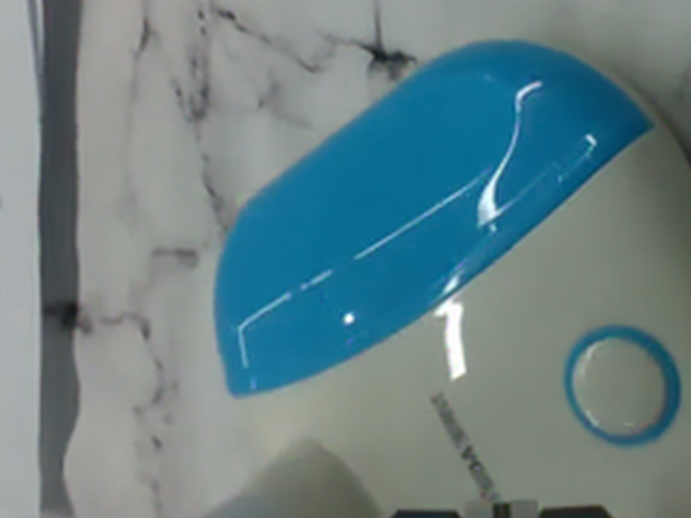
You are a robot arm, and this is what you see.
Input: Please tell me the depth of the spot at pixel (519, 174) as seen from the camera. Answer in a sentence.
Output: The z-distance from the camera to the spot at pixel (519, 174) is 28.2 cm.
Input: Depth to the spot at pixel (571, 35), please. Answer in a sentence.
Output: Relative to the camera, the spot at pixel (571, 35) sits at a depth of 29.5 cm.
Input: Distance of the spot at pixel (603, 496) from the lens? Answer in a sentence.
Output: The estimated depth of the spot at pixel (603, 496) from the camera is 28.1 cm.
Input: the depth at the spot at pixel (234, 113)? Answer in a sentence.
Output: The spot at pixel (234, 113) has a depth from the camera of 37.2 cm.
